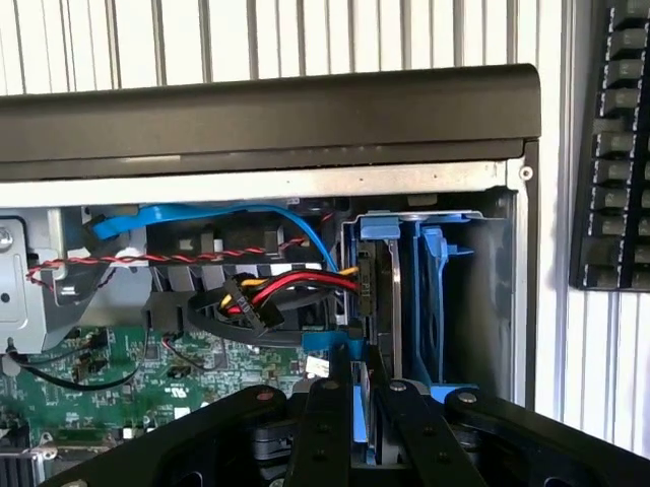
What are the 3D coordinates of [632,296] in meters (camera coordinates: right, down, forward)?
(0.244, 0.039, 0.313)

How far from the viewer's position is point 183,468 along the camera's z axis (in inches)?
3.16

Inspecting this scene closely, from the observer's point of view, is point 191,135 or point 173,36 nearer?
point 191,135

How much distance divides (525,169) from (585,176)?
18.6cm

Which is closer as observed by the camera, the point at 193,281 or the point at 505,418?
the point at 505,418

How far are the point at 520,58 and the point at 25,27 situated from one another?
404 mm

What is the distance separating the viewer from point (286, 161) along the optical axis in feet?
0.508

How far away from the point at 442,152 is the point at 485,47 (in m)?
0.210

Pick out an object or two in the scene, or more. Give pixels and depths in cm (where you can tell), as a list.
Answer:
- blue data cable [168, 213]
- blue carrier bracket [377, 228]: 16.4 cm
- disk [391, 303]: 17.7 cm

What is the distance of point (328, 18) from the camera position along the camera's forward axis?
0.313 m

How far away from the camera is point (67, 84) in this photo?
33.6 centimetres

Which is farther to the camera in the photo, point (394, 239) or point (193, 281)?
point (193, 281)

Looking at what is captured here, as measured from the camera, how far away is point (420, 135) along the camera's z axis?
149 millimetres

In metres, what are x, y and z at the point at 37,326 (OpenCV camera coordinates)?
(-0.179, 0.049, 0.245)

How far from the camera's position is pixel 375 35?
1.019 ft

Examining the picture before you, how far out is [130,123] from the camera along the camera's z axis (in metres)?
0.159

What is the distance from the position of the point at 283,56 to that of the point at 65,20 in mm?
187

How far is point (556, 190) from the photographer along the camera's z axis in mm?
310
